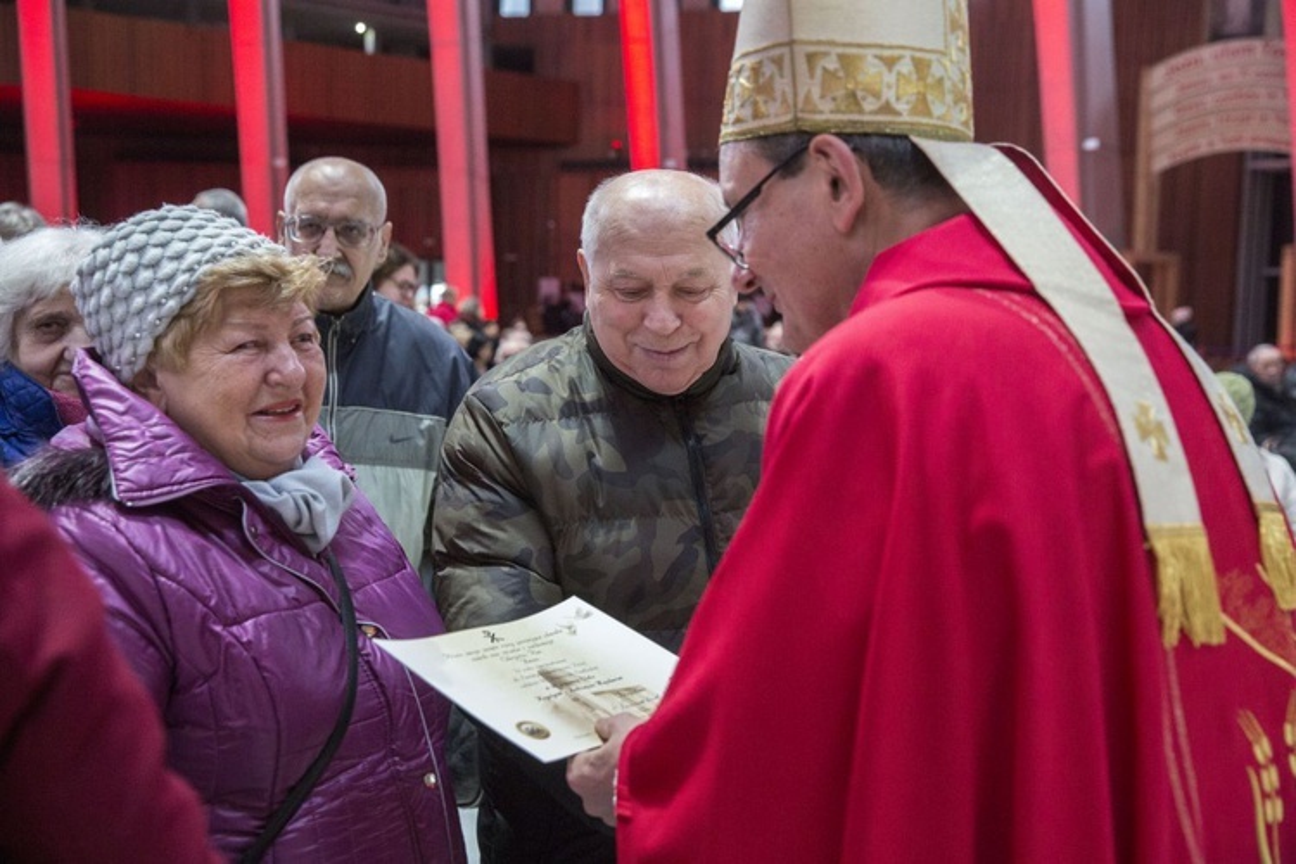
**Question:** the camouflage jacket near x=597, y=484 broader than 0.7m
(A) Yes
(B) No
**Answer:** B

**Question:** longest dimension the white printed certificate
(A) 0.4m
(B) 0.6m
(C) 0.2m
(D) 1.0m
**Answer:** A

**Question:** please estimate depth for the white printed certificate
(A) 1.5m
(B) 2.6m
**Answer:** B

**Question:** how far between the camouflage jacket near x=597, y=484 and the white printed certificate near x=545, y=674
(A) 0.3m
(B) 0.7m
(C) 1.2m
(D) 0.4m
**Answer:** D

**Question:** What does the white printed certificate measure across?
(A) 0.2m
(B) 0.1m
**Answer:** A

**Question:** The jacket collar near x=154, y=441 or the man with eyeglasses near x=375, y=348, which one's closer?
(A) the man with eyeglasses
(B) the jacket collar
**Answer:** B

